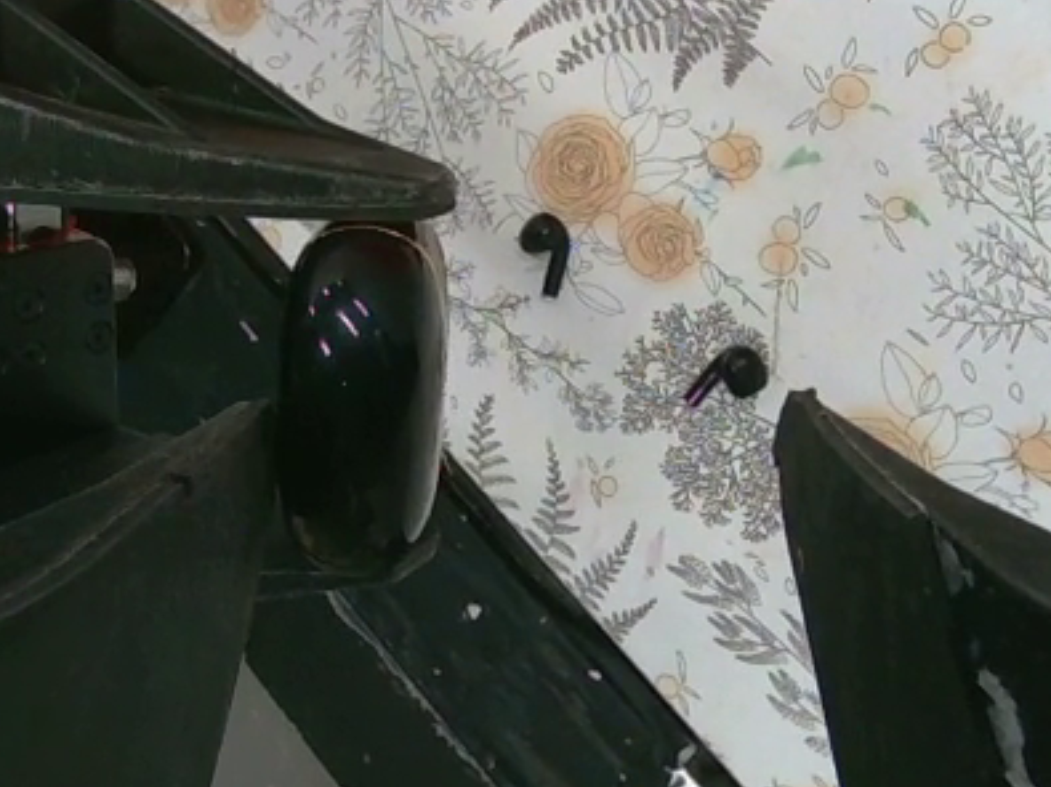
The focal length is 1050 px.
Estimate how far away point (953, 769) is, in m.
0.088
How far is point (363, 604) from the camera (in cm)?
41.8
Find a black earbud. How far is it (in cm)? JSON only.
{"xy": [735, 370], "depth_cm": 35.3}
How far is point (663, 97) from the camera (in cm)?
37.5
